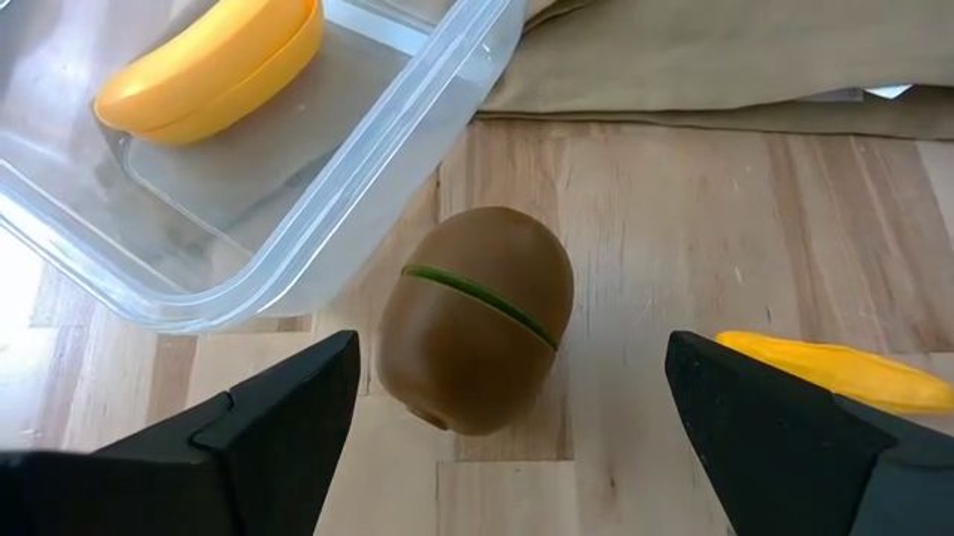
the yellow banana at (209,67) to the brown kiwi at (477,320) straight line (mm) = 142
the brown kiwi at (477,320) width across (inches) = 2
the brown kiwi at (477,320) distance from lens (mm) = 124
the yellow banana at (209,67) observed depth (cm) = 18
